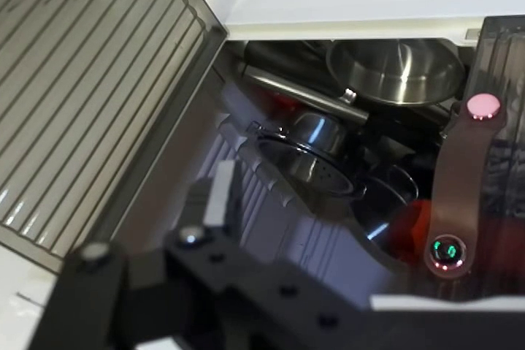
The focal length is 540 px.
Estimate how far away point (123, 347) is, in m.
0.098
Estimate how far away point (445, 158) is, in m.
0.248
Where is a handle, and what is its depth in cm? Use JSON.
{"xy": [480, 121], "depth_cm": 25.8}
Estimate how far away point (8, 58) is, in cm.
28.2
